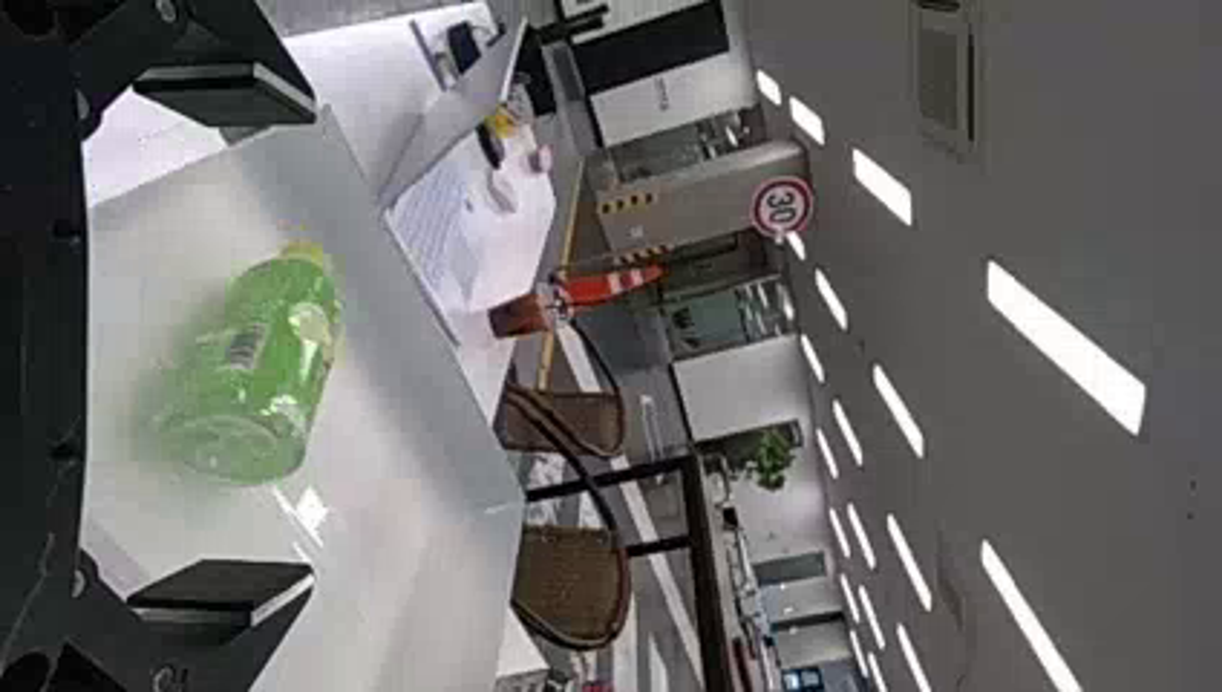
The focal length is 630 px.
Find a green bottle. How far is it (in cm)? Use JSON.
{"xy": [234, 422], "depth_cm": 28.3}
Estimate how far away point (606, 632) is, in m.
1.224
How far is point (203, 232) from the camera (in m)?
0.348
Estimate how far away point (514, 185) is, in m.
1.488
